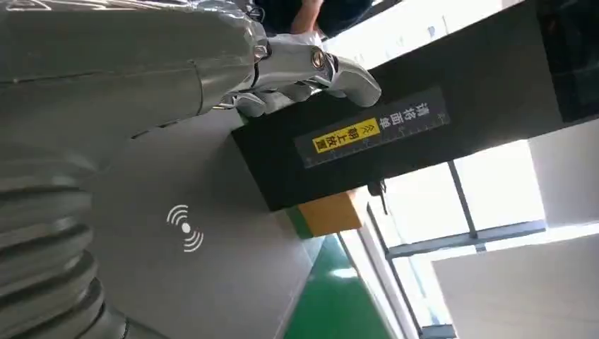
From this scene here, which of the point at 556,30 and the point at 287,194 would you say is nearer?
the point at 556,30

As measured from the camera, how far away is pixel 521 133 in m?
0.369

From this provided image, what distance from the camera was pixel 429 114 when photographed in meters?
0.394

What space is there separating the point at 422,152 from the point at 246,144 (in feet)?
0.888

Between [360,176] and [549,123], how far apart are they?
24.0 cm

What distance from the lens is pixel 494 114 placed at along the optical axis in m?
0.371

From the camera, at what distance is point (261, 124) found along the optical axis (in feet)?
1.563

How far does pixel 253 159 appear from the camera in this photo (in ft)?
1.662

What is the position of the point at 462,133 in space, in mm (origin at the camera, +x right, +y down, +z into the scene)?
(204, -48, 391)

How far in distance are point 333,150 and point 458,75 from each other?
190mm

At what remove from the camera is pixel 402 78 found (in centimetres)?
38.8

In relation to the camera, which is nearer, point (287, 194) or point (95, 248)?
point (95, 248)

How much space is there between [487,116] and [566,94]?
0.262 feet

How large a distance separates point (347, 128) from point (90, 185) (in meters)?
0.311

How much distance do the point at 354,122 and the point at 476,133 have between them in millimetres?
157

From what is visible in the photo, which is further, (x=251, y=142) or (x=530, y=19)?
(x=251, y=142)

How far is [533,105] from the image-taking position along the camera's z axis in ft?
1.159

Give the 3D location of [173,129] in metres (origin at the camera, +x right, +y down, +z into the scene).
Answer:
(-0.169, -0.053, 0.387)

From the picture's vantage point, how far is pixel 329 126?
441mm

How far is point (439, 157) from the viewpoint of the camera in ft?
1.351

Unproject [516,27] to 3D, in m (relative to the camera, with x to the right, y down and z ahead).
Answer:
(0.234, -0.159, 0.331)
